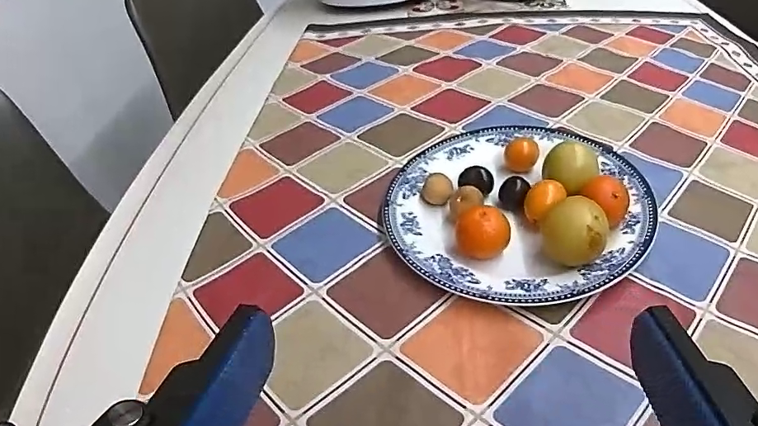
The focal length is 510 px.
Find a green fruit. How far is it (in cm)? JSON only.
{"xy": [574, 230], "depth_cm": 33.0}
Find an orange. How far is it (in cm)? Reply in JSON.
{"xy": [482, 230], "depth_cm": 34.9}
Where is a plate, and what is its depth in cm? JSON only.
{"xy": [520, 278], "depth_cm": 34.1}
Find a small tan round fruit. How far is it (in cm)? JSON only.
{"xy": [437, 189], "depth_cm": 40.4}
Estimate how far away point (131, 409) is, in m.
0.071
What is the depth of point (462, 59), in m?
0.668
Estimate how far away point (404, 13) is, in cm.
85.1
